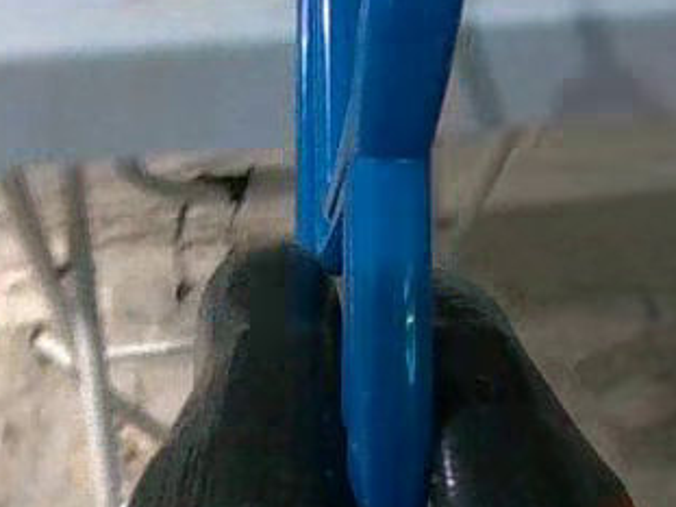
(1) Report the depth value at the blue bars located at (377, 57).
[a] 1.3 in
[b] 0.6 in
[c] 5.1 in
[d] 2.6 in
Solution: d
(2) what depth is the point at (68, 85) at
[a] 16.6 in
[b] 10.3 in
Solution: b
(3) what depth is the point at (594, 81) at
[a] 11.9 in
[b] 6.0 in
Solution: a
